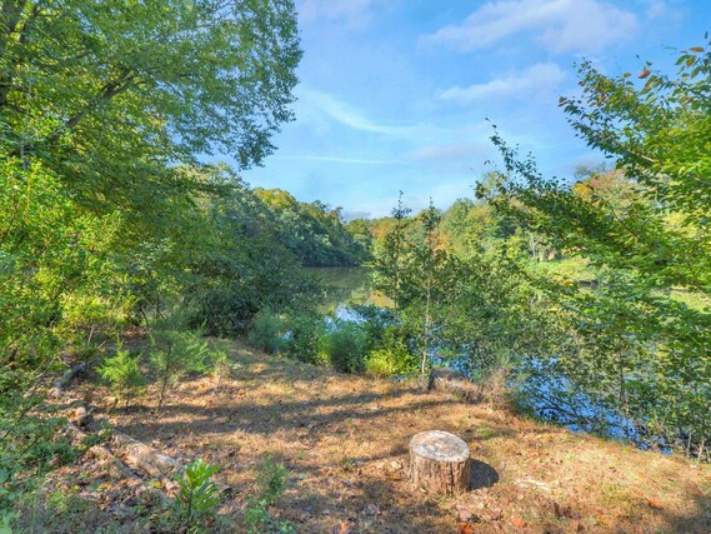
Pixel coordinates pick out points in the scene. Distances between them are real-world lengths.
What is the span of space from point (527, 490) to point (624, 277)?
10.3 feet

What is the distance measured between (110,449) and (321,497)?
96.6 inches

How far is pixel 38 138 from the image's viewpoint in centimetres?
346

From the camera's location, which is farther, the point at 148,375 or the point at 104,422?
the point at 148,375

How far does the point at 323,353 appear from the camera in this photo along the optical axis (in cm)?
826

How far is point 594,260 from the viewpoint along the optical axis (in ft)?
14.4

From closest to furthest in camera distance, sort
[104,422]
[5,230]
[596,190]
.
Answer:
[5,230], [104,422], [596,190]

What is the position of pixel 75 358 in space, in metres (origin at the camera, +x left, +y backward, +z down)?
(5.06, -6.12, 1.65)

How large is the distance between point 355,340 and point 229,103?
6.22m

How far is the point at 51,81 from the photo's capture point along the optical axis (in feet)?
15.0

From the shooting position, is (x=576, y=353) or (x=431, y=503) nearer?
(x=431, y=503)

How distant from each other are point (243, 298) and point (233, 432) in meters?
6.73

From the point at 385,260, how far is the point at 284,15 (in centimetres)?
696

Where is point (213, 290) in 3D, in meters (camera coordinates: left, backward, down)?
(4.44, -10.46, 0.74)

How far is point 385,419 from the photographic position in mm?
5330

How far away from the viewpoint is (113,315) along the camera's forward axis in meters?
6.75

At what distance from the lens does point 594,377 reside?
216 inches

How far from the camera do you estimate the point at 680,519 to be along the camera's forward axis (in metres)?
3.24

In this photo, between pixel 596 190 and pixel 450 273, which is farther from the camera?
pixel 450 273

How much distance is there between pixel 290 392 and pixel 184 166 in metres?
6.01

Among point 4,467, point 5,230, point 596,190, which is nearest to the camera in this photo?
point 4,467

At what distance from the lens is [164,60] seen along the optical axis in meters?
5.81

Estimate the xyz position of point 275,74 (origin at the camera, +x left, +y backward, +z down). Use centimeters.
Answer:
(209, -874, -505)
